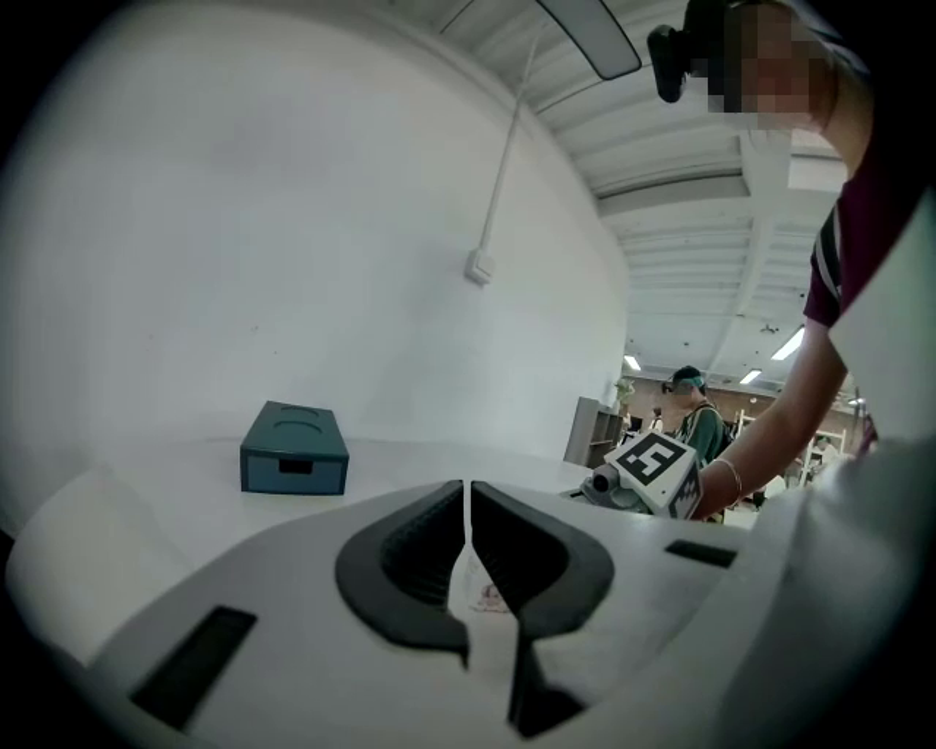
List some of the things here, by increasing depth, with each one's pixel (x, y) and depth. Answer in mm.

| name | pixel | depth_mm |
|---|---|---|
| teal drawer box | [288, 448] | 249 |
| white electrical outlet box | [480, 265] | 649 |
| gray shelf | [595, 429] | 1384 |

